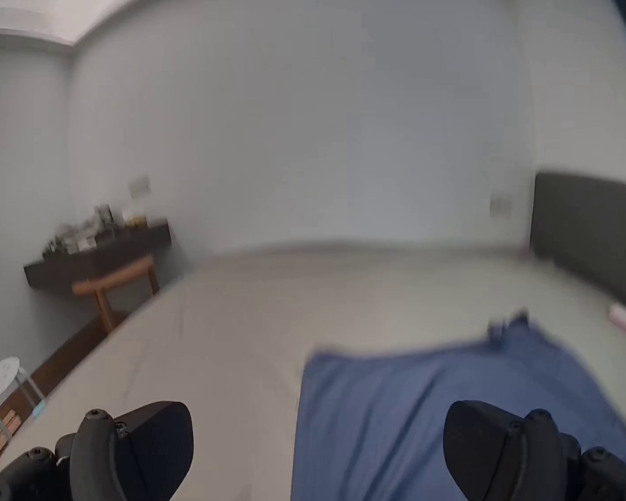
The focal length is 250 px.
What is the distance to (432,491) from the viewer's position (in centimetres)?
21.6

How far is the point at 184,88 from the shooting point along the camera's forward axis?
3.906 feet

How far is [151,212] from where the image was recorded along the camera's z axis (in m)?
1.40

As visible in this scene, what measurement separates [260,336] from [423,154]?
1.19 m

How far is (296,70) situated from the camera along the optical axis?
114.5 cm

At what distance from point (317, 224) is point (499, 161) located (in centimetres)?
115.5

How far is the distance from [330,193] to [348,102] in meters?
0.50

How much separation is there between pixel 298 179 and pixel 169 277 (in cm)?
104.8

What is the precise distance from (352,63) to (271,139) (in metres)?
0.60

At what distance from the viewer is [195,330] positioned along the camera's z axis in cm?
68.3

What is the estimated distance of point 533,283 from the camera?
87.5cm

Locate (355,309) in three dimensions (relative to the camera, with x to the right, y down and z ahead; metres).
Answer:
(0.135, 0.185, 0.773)

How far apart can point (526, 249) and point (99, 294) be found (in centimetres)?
230.7

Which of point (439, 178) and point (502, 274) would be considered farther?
point (439, 178)

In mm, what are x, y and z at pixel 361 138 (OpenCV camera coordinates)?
(247, -586, 1228)

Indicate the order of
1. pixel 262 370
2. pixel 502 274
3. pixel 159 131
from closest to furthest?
pixel 262 370, pixel 502 274, pixel 159 131

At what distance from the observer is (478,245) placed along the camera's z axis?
1313 millimetres

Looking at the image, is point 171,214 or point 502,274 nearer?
point 502,274

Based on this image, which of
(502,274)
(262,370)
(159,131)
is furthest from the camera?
(159,131)

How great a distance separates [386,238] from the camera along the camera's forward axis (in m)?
1.35

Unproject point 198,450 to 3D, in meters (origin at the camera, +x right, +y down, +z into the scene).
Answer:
(-0.199, 0.329, 0.305)

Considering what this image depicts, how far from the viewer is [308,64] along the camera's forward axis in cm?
113.3

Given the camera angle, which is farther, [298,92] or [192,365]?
[298,92]
